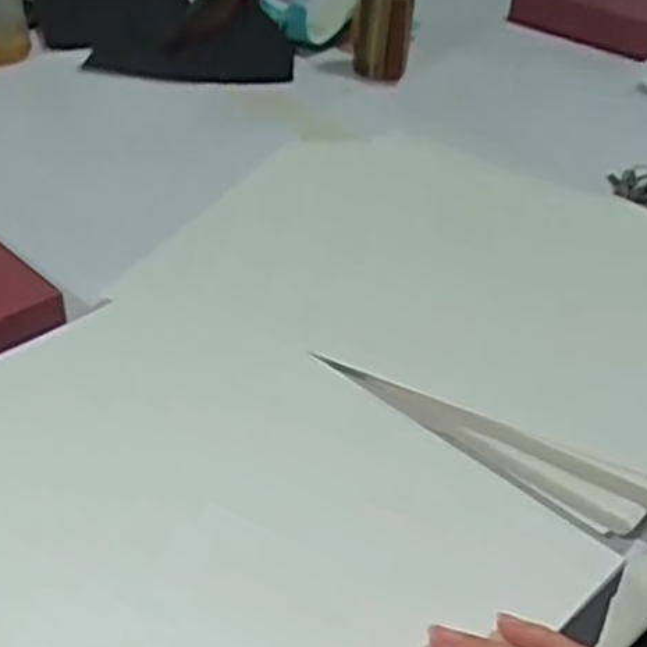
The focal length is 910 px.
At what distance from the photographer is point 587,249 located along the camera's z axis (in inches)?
32.82

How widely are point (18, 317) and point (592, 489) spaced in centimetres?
42.2

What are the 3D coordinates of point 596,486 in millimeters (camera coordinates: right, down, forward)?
(182, 109, 610)

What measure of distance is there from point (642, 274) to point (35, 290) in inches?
21.30

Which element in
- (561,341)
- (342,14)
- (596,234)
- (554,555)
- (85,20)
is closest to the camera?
(554,555)

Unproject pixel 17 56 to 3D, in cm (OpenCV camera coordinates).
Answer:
(-37.6, -32.8, 112.9)

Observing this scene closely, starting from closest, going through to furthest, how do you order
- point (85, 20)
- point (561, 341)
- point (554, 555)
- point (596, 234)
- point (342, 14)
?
1. point (554, 555)
2. point (596, 234)
3. point (561, 341)
4. point (342, 14)
5. point (85, 20)

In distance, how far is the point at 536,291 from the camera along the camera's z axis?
929 millimetres

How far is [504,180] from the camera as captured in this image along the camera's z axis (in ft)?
2.75

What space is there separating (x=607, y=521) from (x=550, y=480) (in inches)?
1.73

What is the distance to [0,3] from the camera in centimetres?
108.6

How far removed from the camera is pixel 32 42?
1.15m

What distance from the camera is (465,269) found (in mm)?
954

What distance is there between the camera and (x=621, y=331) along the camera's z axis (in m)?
0.96

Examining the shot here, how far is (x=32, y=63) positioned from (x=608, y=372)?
77.8 centimetres

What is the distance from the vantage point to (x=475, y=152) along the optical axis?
826mm

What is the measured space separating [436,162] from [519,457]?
36.1 centimetres

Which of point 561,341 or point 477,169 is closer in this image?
point 477,169

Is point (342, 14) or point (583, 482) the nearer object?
point (583, 482)

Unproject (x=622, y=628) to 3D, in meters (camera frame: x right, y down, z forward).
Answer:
(0.185, 0.188, 0.561)

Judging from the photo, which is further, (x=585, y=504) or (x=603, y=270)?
(x=603, y=270)

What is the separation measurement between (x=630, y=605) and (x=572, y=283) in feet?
1.28

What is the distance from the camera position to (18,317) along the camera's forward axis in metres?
0.67
